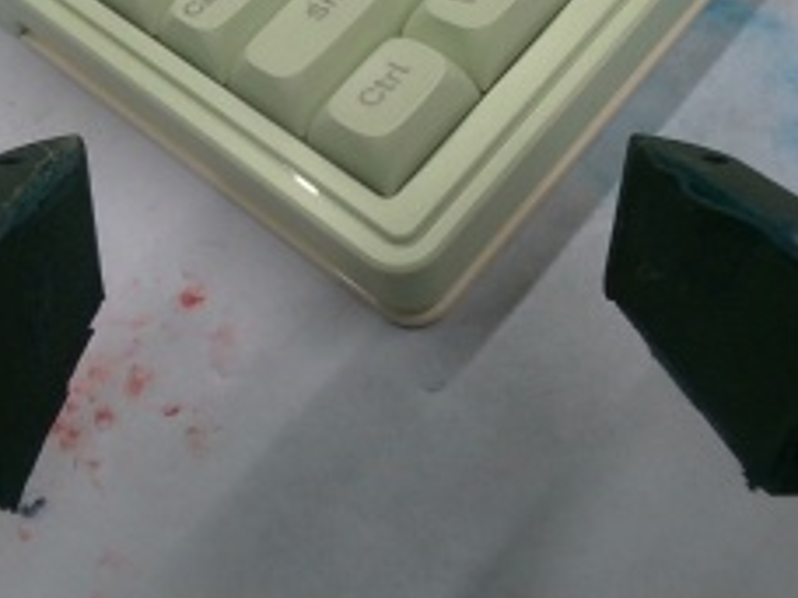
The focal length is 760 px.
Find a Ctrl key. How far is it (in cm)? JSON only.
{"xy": [400, 103], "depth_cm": 11.3}
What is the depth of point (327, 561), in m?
0.115
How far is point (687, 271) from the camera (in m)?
0.090
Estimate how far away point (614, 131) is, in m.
0.134
